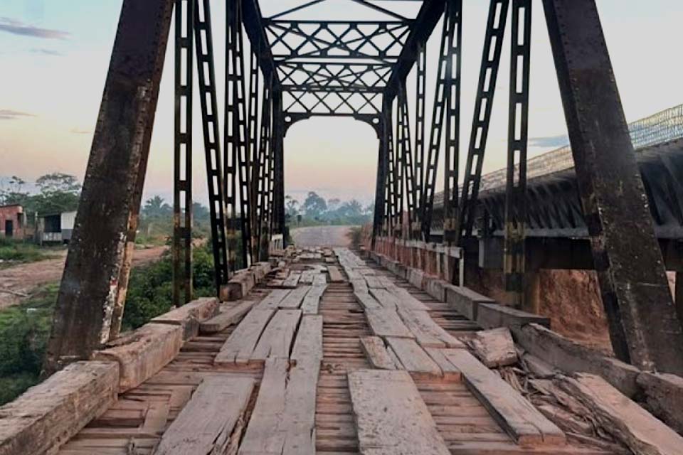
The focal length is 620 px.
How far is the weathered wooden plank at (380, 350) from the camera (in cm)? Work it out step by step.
Endpoints: (367, 335), (385, 369)
True size ≈ 27.5 cm
Apparent size = √((385 - 367)² + (369 - 335)²) = 38 px
Distance = focal length × true size / apparent size = 620 × 27.5 / 38 = 448.7 cm
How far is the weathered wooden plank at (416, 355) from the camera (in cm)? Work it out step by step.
Endpoints: (384, 338), (440, 373)
True size ≈ 45.9 cm
Apparent size = √((440 - 384)² + (373 - 338)²) = 66 px
Distance = focal length × true size / apparent size = 620 × 45.9 / 66 = 431.2 cm
